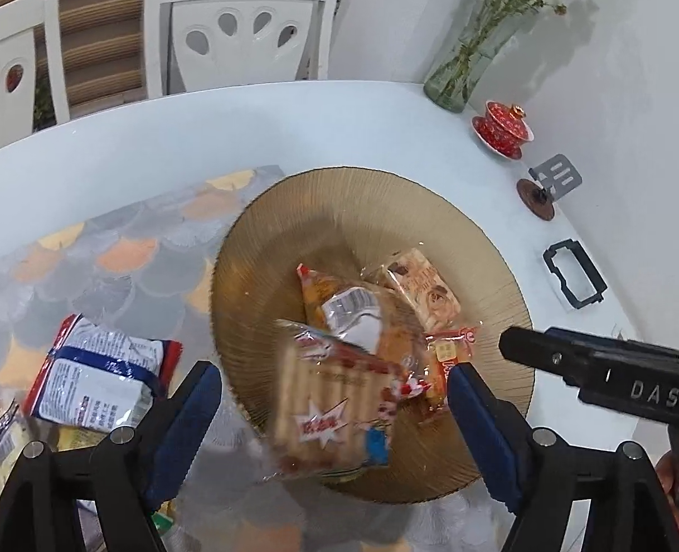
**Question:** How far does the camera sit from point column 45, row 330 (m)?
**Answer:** 0.202

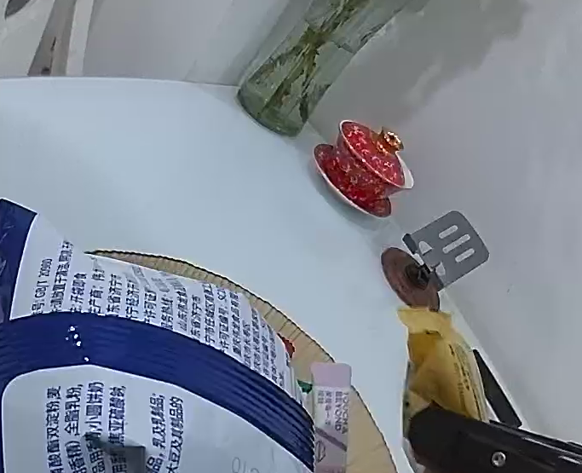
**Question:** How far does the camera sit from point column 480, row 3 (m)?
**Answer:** 0.601

